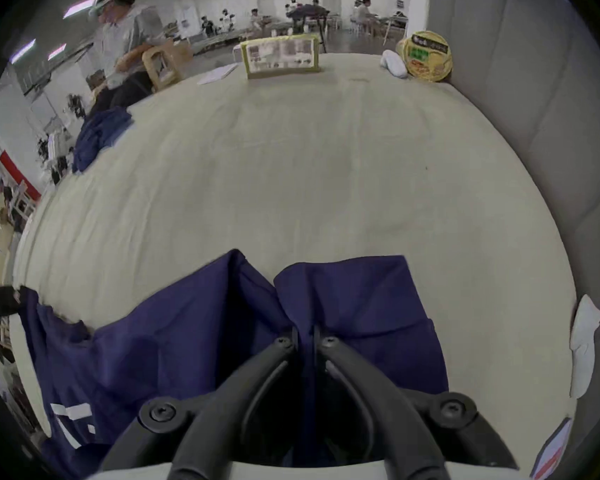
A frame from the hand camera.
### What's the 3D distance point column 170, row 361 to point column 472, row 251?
9.3 inches

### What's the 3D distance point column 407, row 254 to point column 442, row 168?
4.8 inches

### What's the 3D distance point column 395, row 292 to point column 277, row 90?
13.8 inches

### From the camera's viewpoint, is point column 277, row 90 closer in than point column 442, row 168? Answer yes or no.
No

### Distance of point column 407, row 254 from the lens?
5.3 inches

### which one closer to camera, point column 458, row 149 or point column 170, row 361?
Point column 170, row 361

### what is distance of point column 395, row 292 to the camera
4.3 inches

